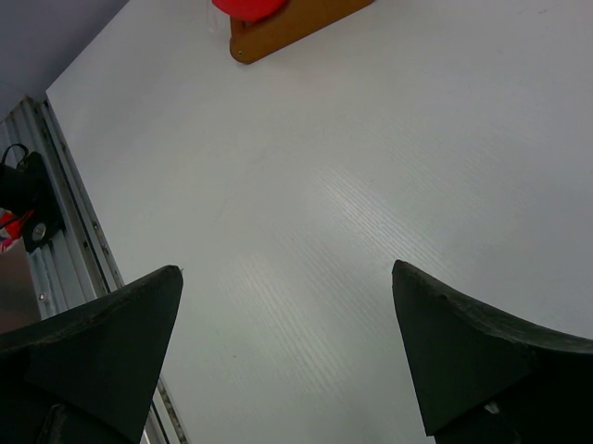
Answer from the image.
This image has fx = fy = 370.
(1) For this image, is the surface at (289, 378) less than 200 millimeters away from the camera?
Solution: Nope
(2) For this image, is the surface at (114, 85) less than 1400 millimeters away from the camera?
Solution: Yep
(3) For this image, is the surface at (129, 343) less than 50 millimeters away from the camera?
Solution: Nope
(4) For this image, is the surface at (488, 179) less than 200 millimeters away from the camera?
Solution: Nope
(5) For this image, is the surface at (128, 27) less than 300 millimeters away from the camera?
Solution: Nope
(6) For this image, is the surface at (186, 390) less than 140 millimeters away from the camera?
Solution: Nope
